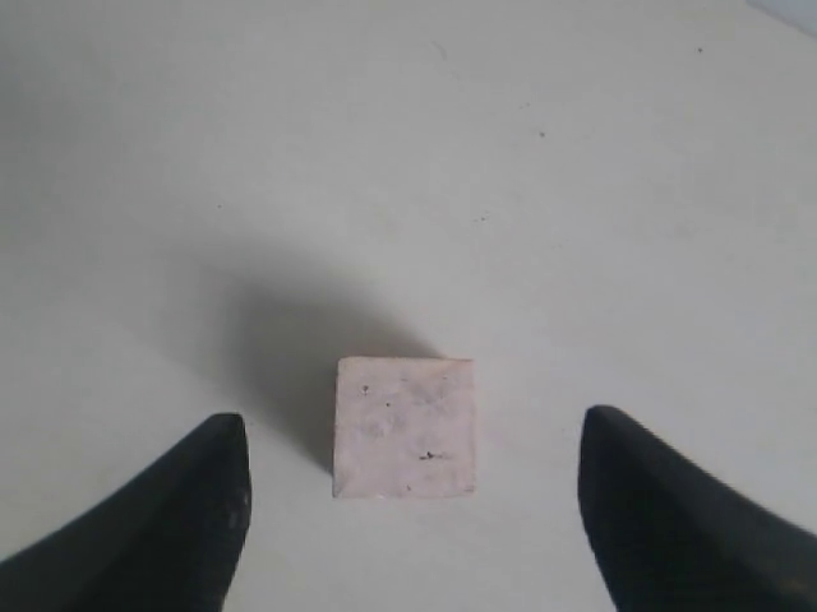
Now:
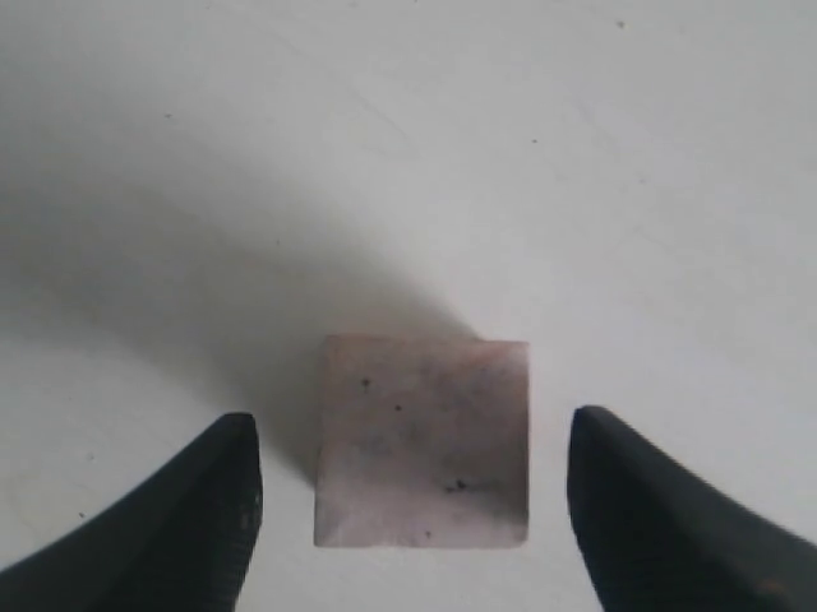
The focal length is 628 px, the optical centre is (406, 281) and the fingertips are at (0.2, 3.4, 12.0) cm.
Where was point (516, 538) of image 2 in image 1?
[467, 490]
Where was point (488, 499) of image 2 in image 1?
[448, 464]
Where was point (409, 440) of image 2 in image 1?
[395, 426]
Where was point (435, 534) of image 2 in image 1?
[414, 488]
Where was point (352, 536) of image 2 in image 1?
[357, 490]
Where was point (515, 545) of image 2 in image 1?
[466, 494]
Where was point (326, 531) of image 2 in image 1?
[339, 487]
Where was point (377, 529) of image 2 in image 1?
[374, 486]
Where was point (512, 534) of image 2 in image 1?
[465, 488]
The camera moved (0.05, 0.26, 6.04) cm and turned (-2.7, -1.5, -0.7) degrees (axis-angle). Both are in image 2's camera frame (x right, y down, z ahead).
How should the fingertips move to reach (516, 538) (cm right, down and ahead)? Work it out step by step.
In image 1: (467, 490)
Lens distortion: small
Without the rotation = (467, 490) rotated by (2.7, 1.5, 0.7) degrees = (480, 459)
Parallax in y = 459 − 538 = -79 px
Pixels from centre = 459 − 281 = 178 px
Depth = (focal length × move down − pixels from centre × move ahead) ÷ parallax = (628 × 0.26 − 178 × 6.04) ÷ (-79) = (163.28 − 1075.12) ÷ (-79) = -911.84 ÷ (-79) = 11.5 cm
Right of the camera = (x − centre x) × depth ÷ focal length = (516 − 406) × 11.5 ÷ 628 = 2.0 cm
Down from the camera = (y − centre y) × depth ÷ focal length = (538 − 281) × 11.5 ÷ 628 = 4.7 cm
From the fingertips = (right, down, depth) − fingertips = (2.0, 4.7, 11.5) − (0.2, 3.4, 12.0) = (1.8, 1.3, -0.5) cm
Between the fingers? maybe
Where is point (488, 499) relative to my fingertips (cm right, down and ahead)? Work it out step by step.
In image 1: (448, 464)
Lens distortion: small
Without the rotation = (448, 464) rotated by (2.7, 1.5, 0.7) degrees = (462, 433)
Parallax in y = 433 − 499 = -66 px
Pixels from centre = 433 − 281 = 152 px
Depth = (focal length × move down − pixels from centre × move ahead) ÷ parallax = (628 × 0.26 − 152 × 6.04) ÷ (-66) = (163.28 − 918.08) ÷ (-66) = -754.8 ÷ (-66) = 11.4 cm
Right of the camera = (x − centre x) × depth ÷ focal length = (488 − 406) × 11.4 ÷ 628 = 1.5 cm
Down from the camera = (y − centre y) × depth ÷ focal length = (499 − 281) × 11.4 ÷ 628 = 4.0 cm
From the fingertips = (right, down, depth) − fingertips = (1.5, 4.0, 11.4) − (0.2, 3.4, 12.0) = (1.3, 0.6, -0.6) cm
Between the fingers? yes
